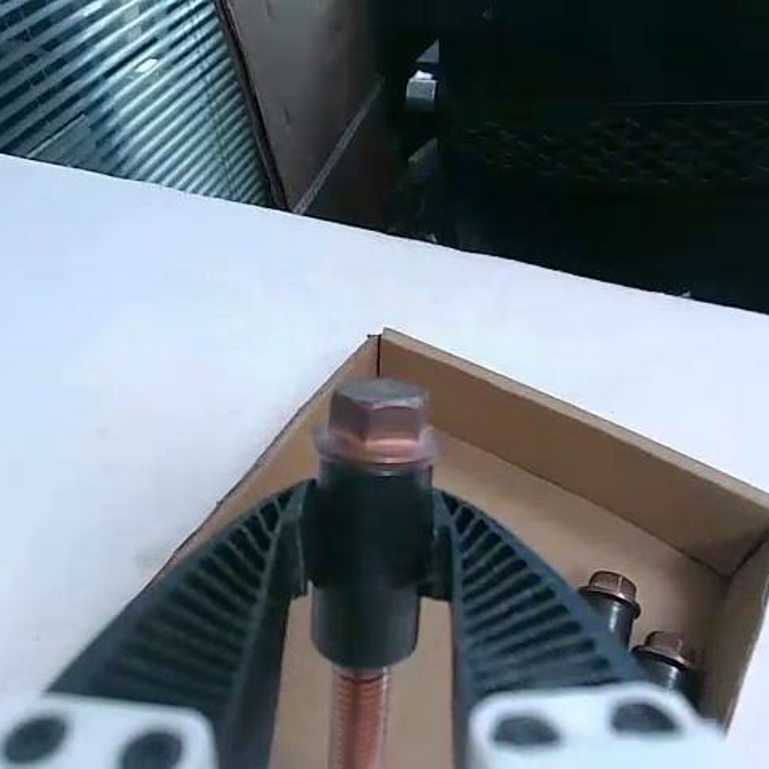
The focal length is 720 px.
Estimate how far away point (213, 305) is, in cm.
38.6
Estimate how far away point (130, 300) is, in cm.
38.7
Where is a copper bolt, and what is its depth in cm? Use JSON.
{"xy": [359, 692], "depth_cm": 13.3}
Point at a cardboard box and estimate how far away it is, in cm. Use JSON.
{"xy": [598, 497], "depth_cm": 29.5}
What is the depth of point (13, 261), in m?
0.410
